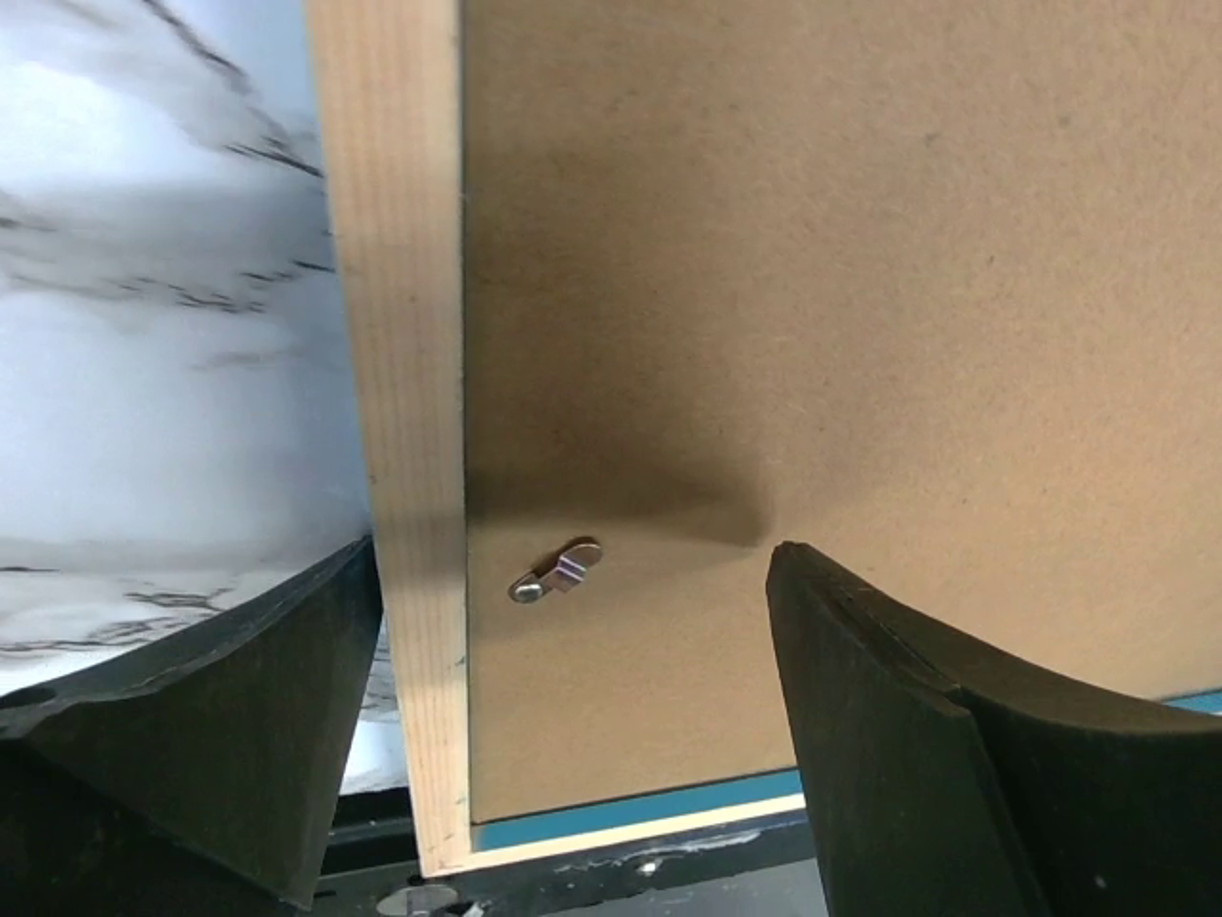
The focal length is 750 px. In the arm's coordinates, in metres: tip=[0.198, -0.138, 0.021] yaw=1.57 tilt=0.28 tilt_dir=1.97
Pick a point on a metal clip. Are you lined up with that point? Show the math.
Metal clip: pixel (566, 568)
Spot straight below the gripper: (581, 553)
Offset right in the picture ≈ -0.004 m
Offset up in the picture ≈ -0.004 m
Picture right, in the arm's axes = (cos(yaw), sin(yaw)) = (cos(1.57), sin(1.57)) = (0.001, 1.000)
Picture up, in the arm's axes = (-sin(yaw), cos(yaw)) = (-1.000, 0.001)
Move = offset right × picture right + offset up × picture up = -0.004 × (0.001, 1.000) + (-0.004) × (-1.000, 0.001) = (0.004, -0.004) m
Goal = tip + move = (0.198, -0.138) + (0.004, -0.004) = (0.202, -0.142) m
Length of the move = √(0.004² + (-0.004)²) = 0.006 m
Lined up (within 0.02 m)? 0.006 < 0.02, so yes
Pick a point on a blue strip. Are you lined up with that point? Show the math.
Blue strip: pixel (527, 830)
Spot straight below the gripper: (581, 553)
Offset right in the picture ≈ -0.023 m
Offset up in the picture ≈ -0.126 m
Picture right, in the arm's axes = (cos(yaw), sin(yaw)) = (cos(1.57), sin(1.57)) = (0.001, 1.000)
Picture up, in the arm's axes = (-sin(yaw), cos(yaw)) = (-1.000, 0.001)
Move = offset right × picture right + offset up × picture up = -0.023 × (0.001, 1.000) + (-0.126) × (-1.000, 0.001) = (0.126, -0.023) m
Goal = tip + move = (0.198, -0.138) + (0.126, -0.023) = (0.324, -0.161) m
Length of the move = √(0.126² + (-0.023)²) = 0.128 m
Lined up (within 0.02 m)? 0.128 ≥ 0.02, so no
